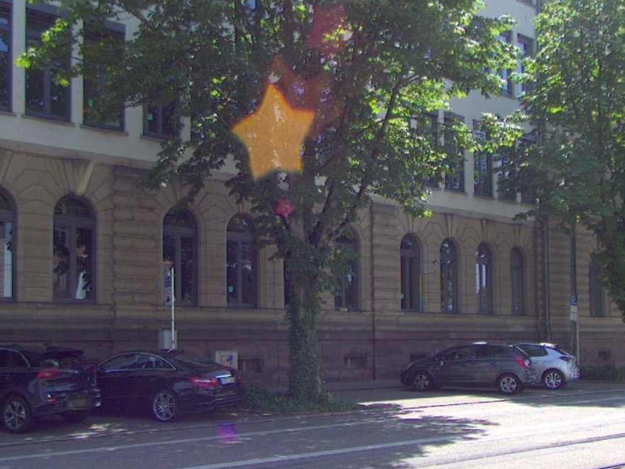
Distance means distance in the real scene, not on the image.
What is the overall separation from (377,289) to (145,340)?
31.4 feet

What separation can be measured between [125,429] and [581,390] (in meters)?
12.8

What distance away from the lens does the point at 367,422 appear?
38.4 ft

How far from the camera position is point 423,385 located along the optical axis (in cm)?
1977

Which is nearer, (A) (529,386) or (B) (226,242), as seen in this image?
(A) (529,386)

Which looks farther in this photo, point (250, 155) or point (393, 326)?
point (393, 326)

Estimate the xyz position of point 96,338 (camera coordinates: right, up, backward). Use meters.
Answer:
(-5.99, -2.74, -18.55)

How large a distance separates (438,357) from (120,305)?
9492 millimetres

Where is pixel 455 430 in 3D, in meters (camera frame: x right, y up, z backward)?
(2.21, -2.91, -10.67)

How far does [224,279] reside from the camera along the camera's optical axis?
22.0m

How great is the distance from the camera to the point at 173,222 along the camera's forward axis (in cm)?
2102

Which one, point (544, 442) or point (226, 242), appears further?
point (226, 242)

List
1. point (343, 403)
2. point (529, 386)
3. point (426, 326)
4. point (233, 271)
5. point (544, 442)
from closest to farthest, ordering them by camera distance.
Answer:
point (544, 442) → point (343, 403) → point (529, 386) → point (233, 271) → point (426, 326)

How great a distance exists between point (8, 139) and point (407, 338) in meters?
15.6

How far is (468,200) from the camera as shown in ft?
97.1

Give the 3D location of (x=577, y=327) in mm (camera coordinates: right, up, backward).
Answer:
(12189, -4192, -32906)

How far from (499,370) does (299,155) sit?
29.3ft

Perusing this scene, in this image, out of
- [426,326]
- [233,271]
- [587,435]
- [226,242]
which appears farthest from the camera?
[426,326]

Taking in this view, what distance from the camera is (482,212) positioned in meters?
30.0

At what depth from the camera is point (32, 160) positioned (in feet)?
59.8

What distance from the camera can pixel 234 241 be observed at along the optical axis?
22441mm

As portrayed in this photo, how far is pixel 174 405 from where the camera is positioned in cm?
1365

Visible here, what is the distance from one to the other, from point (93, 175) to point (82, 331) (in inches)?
166
